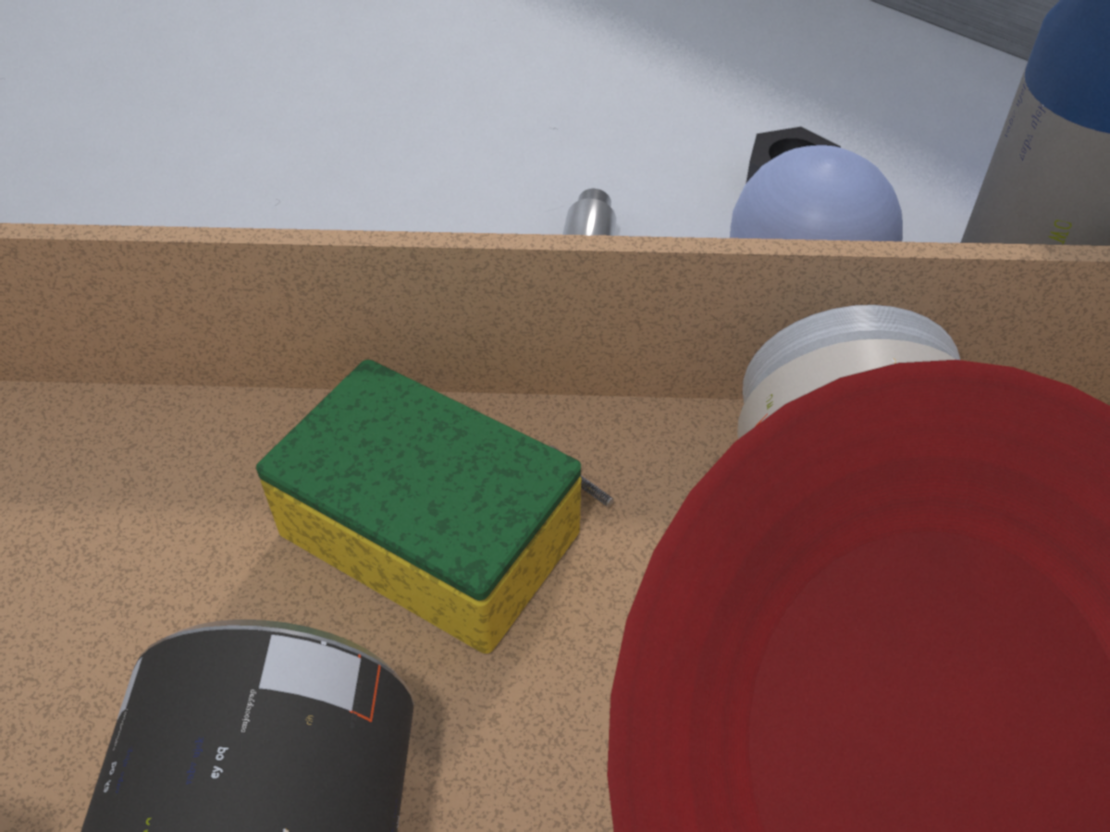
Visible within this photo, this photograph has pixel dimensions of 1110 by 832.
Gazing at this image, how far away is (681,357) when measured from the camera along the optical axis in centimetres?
38.5

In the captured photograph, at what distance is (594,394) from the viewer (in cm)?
40.3

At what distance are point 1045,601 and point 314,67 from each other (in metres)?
0.452

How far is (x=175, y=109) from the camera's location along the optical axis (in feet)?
1.757

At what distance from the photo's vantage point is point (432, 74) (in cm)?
55.6

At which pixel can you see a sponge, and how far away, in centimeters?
[425, 501], 32.3 centimeters

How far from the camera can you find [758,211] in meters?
0.399

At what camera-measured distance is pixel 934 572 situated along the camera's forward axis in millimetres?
261

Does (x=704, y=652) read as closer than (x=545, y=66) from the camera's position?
Yes

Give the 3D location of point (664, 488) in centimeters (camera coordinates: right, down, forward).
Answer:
(3.9, 2.6, 37.4)

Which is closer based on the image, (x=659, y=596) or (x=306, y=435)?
(x=659, y=596)

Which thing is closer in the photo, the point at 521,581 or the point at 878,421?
the point at 878,421

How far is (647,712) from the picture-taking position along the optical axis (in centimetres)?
22.1

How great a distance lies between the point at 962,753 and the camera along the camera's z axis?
0.252 meters

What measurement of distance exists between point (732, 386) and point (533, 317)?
0.082m

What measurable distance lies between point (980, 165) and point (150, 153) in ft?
1.310

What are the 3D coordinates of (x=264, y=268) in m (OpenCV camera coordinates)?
(-0.099, -0.050, 0.360)

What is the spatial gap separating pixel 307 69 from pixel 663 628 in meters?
0.433
